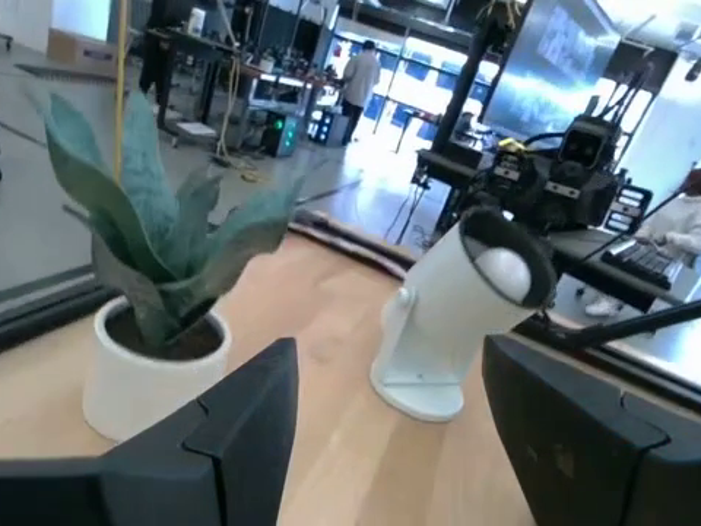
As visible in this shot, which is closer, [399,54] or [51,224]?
[51,224]

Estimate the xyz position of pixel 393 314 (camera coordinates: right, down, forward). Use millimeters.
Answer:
(43, 52, 477)

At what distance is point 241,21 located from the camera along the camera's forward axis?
14.203 ft

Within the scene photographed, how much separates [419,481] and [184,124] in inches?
189.55

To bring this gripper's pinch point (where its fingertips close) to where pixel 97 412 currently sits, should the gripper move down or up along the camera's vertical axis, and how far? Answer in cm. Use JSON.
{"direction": "down", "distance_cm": 8.7}

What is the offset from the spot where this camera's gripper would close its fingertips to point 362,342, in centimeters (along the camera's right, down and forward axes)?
(0.6, 7.6, 46.6)

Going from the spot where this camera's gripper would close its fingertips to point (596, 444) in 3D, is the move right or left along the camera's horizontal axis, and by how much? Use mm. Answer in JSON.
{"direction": "right", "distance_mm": 26}

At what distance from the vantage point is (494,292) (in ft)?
1.28

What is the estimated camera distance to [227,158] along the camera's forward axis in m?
4.63

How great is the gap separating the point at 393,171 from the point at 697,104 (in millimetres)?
2985

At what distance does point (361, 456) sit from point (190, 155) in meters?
4.44

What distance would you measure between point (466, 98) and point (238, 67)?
333.9cm

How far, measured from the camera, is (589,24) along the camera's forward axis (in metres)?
1.42

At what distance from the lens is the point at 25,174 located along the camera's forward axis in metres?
2.86

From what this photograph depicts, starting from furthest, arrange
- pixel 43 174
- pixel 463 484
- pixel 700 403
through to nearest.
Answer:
pixel 43 174, pixel 700 403, pixel 463 484

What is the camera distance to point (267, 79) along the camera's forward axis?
14.550 ft

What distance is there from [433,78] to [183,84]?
2.55 m

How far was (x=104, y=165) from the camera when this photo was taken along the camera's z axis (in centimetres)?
24.7

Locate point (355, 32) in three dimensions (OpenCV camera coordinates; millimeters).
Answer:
(52, -2466, 5080)

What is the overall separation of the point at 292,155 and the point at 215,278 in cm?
509.8

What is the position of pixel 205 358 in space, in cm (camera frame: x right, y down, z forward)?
(-10.5, 6.9, 34.0)

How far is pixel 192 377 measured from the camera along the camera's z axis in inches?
13.15

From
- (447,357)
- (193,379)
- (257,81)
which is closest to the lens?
(193,379)

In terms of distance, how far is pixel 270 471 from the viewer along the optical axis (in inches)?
3.15

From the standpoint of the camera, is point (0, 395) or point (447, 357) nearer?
point (0, 395)

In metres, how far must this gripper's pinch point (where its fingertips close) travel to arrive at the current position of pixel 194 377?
0.26

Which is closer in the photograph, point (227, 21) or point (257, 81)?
point (227, 21)
